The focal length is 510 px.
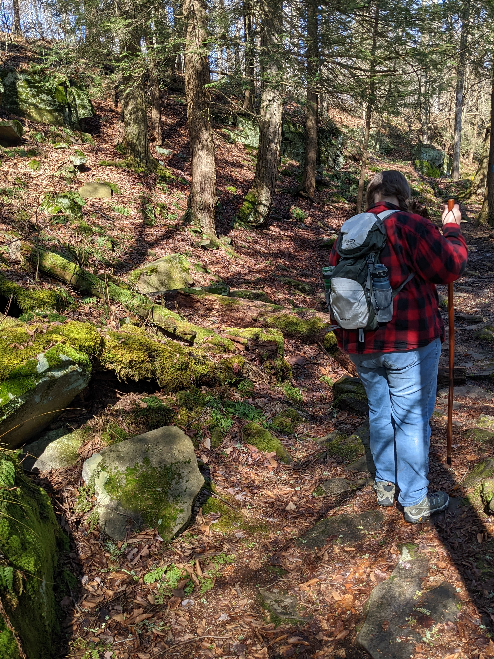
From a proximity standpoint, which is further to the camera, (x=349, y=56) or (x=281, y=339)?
(x=349, y=56)

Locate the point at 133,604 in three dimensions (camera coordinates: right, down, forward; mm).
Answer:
(-680, 1645, 3102)

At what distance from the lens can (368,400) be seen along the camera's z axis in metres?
3.42

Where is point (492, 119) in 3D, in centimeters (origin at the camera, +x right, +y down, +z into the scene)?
(842, -720, 1691)

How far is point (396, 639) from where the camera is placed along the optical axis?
2.67 m

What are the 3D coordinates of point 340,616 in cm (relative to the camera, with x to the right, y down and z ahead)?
(54, 164, 295)

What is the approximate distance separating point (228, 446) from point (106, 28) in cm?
801

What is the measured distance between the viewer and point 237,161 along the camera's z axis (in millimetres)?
18331

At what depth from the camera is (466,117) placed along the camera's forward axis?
37305mm

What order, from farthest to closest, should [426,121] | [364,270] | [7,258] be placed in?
[426,121] → [7,258] → [364,270]

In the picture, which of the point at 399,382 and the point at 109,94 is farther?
the point at 109,94

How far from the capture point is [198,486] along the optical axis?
388 cm

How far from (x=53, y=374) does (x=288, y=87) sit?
766 cm

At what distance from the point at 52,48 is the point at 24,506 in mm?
12991

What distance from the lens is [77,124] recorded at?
14.3 meters

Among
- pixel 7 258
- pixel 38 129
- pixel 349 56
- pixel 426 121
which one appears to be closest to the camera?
pixel 7 258

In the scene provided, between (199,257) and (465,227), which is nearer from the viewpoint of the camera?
(199,257)

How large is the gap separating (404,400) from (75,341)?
260 cm

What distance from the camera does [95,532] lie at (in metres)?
3.53

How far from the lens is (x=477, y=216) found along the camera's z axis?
59.4ft

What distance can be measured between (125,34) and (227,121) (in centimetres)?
769

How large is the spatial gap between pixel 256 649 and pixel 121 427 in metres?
2.03

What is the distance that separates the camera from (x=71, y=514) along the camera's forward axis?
358cm
